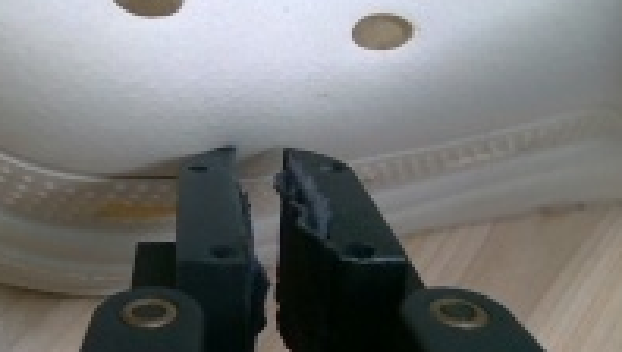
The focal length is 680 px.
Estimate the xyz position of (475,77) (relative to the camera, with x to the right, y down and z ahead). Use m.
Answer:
(0.027, -0.017, 0.122)

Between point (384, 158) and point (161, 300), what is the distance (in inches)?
2.48

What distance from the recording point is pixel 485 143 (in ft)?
0.454

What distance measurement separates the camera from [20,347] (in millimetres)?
125

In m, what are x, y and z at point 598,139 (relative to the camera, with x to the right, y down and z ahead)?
(0.063, -0.008, 0.167)

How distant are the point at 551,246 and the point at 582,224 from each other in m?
0.015

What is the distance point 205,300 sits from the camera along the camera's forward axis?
0.248ft

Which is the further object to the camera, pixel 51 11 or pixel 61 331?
pixel 61 331

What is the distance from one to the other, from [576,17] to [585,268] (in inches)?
3.48

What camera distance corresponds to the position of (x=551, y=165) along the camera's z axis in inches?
6.46

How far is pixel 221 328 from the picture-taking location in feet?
0.250

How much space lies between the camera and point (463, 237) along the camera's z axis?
7.33 inches

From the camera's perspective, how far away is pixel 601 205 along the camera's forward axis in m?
0.214

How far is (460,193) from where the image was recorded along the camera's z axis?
15.9cm

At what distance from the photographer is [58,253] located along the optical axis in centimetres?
11.1

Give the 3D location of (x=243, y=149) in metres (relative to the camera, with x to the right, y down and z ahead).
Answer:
(-0.011, -0.004, 0.107)

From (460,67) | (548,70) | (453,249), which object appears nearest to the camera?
(460,67)

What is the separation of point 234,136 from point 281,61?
14mm

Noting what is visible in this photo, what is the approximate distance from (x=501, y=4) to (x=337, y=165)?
44 millimetres

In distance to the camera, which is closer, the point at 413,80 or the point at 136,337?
the point at 136,337

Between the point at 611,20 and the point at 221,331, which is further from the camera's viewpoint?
the point at 611,20

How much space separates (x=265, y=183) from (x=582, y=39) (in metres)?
0.071

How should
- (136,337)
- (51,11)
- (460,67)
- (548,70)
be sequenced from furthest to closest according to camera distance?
(548,70), (460,67), (51,11), (136,337)
